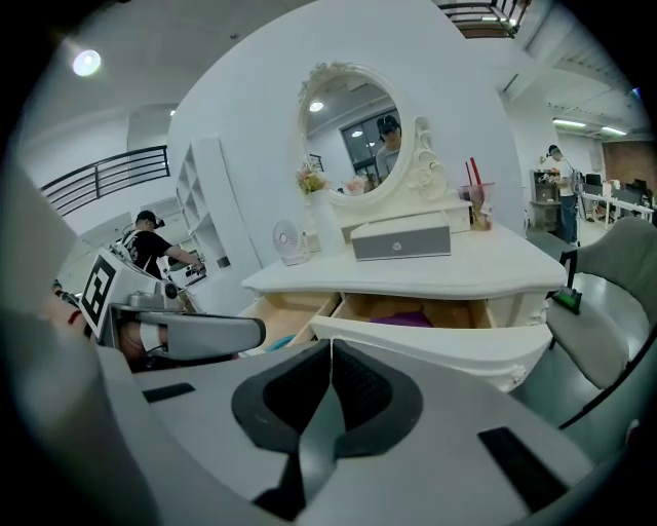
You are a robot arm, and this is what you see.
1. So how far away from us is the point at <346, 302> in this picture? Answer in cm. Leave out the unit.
38.3
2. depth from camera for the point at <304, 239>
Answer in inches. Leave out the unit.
22.9
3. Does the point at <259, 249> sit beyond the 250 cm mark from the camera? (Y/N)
N.
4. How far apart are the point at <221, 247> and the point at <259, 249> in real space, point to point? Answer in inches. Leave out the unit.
29.4
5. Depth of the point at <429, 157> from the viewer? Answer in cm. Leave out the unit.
43.4
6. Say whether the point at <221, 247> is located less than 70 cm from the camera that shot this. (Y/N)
N.
